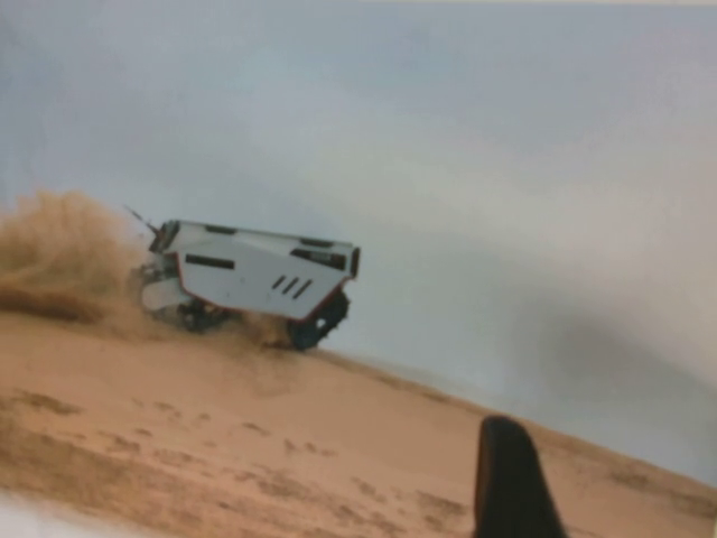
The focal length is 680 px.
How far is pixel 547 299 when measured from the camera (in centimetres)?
13.8

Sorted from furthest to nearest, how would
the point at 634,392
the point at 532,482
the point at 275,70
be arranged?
the point at 275,70, the point at 634,392, the point at 532,482

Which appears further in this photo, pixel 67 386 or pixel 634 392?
pixel 67 386

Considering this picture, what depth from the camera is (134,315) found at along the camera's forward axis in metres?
0.169

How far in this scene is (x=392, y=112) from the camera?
148 millimetres

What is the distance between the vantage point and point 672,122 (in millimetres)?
131

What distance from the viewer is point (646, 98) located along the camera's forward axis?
132 mm

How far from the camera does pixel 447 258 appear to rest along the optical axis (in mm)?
144

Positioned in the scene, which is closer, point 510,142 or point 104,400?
point 510,142

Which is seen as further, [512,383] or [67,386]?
[67,386]

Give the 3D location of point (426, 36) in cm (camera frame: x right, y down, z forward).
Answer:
(1.5, -5.3, 14.5)

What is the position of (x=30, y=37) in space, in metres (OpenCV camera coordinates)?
(-0.084, -0.064, 0.177)

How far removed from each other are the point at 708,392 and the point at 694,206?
0.036m

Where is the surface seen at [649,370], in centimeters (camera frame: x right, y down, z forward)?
(5.7, 1.7, 13.3)

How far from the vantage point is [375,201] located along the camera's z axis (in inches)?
5.87

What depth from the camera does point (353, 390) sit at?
15.1 cm

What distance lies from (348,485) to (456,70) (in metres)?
0.093

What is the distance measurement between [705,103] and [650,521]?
0.265 feet

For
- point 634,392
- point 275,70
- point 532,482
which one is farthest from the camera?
point 275,70

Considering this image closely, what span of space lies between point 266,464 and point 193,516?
0.078 feet

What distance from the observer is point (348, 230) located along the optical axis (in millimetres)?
151

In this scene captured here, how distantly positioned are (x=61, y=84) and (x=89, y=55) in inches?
0.43

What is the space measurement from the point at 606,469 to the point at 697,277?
1.62 inches
